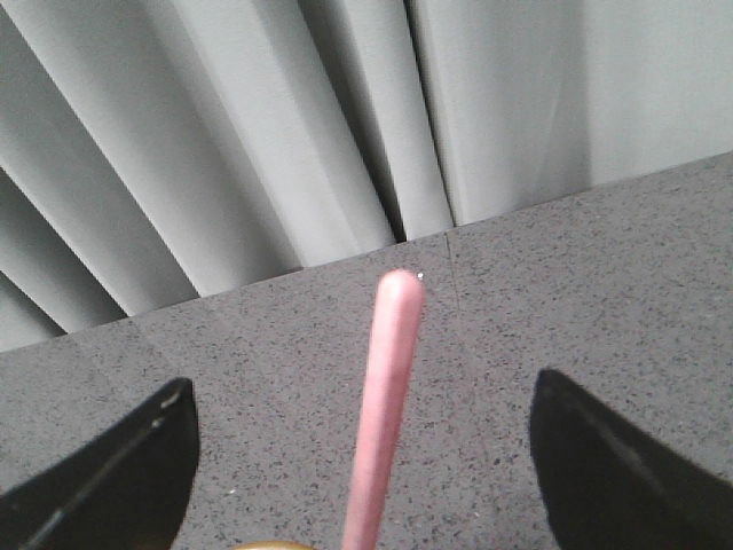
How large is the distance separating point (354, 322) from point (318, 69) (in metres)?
0.183

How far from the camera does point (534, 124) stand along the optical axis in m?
0.431

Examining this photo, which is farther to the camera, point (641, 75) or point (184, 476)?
point (641, 75)

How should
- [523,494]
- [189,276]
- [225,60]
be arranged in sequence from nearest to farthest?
[523,494]
[225,60]
[189,276]

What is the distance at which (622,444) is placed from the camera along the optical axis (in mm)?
84

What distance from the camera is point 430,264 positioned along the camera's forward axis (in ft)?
1.440

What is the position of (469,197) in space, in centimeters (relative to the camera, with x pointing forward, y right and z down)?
(44.9, 8.4, -5.1)

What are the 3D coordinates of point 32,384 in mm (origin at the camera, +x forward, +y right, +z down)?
(500, -290, 108)

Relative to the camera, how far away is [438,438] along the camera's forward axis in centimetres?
32.1

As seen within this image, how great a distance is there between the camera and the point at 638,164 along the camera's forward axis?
461 mm

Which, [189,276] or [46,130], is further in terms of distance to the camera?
[189,276]

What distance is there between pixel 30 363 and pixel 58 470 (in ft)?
1.714

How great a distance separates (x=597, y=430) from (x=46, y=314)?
1.884ft

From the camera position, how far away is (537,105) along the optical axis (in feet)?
1.391

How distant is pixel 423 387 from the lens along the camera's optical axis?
0.351 m

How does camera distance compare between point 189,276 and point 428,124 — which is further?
point 189,276

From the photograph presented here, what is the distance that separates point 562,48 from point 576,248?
0.145 m

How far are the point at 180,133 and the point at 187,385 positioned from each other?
37.1cm

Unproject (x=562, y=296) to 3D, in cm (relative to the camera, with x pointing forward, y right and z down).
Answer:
(36.9, 13.0, 2.2)

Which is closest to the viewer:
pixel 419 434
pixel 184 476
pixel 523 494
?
pixel 184 476

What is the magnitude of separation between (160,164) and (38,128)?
3.82 inches

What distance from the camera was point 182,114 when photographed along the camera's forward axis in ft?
1.432

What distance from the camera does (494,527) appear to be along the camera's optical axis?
27.4 cm
